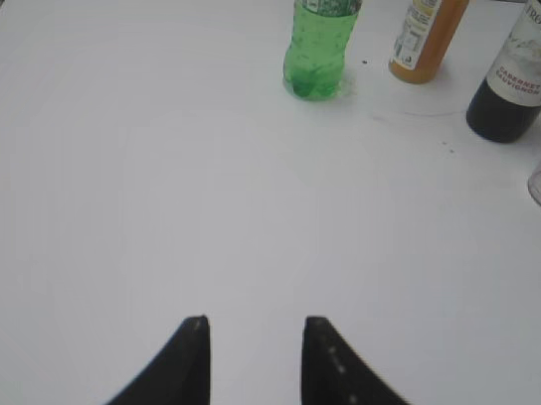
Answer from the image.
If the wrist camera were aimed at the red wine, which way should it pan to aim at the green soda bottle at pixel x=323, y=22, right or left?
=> Left.
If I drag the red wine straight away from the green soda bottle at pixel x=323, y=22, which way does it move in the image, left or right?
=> Right.
